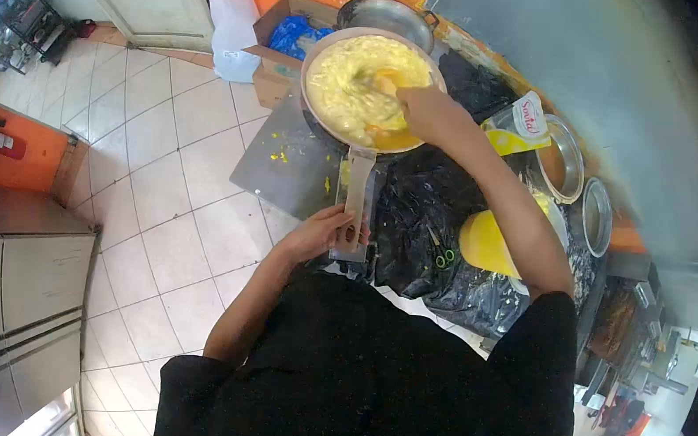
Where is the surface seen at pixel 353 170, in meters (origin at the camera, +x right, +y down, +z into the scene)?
(0.009, -0.085, 0.480)

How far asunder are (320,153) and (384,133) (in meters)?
0.225

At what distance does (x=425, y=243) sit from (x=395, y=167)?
0.218 m

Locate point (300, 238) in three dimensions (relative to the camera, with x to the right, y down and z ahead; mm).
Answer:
(-76, 32, 418)

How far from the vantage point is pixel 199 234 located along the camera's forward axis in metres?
1.358

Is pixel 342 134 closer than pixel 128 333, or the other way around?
pixel 342 134

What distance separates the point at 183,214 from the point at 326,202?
1.089 metres

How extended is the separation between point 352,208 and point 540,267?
1.015ft

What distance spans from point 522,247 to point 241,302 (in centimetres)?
40.7

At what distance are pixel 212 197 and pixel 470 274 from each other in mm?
1340

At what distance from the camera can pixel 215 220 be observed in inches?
54.81

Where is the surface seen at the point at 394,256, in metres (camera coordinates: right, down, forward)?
(0.119, 0.097, 0.690)

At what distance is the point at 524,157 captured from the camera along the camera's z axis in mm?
740

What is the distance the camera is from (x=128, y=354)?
107.0 cm

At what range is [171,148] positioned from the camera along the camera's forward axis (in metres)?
1.292

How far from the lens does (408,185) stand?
2.361 ft

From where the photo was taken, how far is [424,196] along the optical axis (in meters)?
0.726

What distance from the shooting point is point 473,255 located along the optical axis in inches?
28.86

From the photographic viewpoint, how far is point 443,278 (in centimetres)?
70.9
